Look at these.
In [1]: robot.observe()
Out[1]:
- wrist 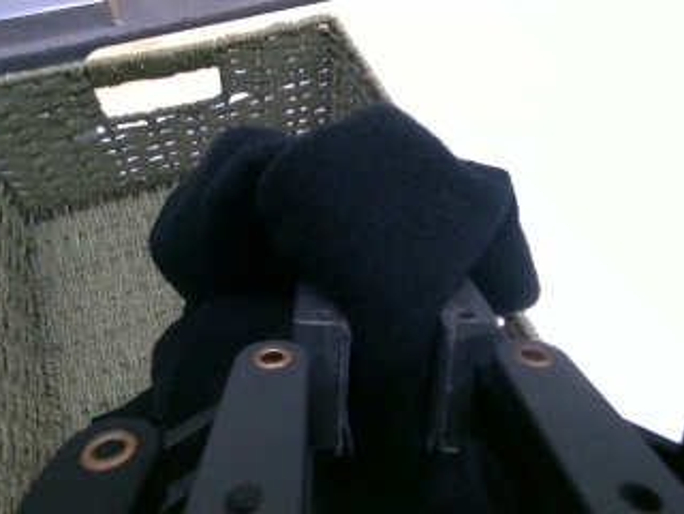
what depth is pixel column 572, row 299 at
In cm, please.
37.0 cm.

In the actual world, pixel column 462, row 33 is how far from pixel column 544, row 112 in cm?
13.1 cm.

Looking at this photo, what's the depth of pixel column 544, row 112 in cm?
46.5 cm.

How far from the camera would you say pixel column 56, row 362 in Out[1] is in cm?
29.8 cm.

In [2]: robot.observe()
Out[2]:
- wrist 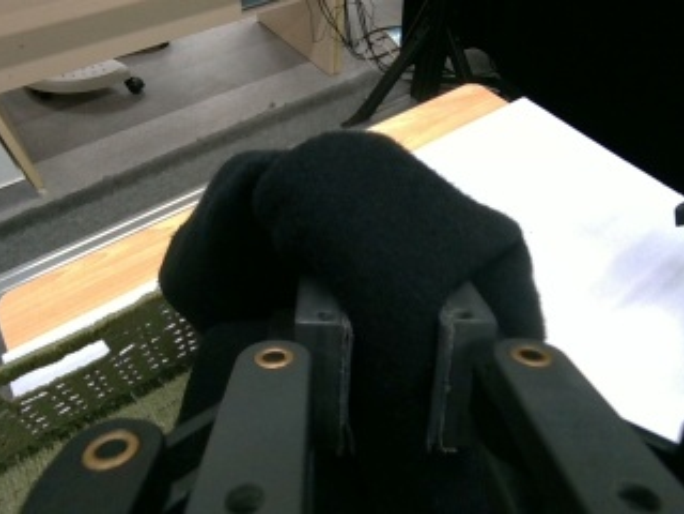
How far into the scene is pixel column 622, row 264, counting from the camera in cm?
56.4 cm.

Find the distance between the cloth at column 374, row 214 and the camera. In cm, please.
8.9 cm.

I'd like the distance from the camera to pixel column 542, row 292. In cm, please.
53.5 cm.

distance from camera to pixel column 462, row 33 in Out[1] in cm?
51.1 cm.

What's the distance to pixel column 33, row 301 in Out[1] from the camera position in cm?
30.5 cm.

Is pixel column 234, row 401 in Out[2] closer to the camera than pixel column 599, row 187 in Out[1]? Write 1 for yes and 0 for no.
1

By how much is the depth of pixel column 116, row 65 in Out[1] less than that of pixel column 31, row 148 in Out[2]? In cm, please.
128.3 cm.

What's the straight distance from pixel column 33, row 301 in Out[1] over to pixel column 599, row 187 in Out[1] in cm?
46.8 cm.

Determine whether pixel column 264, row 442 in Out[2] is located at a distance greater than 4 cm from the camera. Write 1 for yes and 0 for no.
1

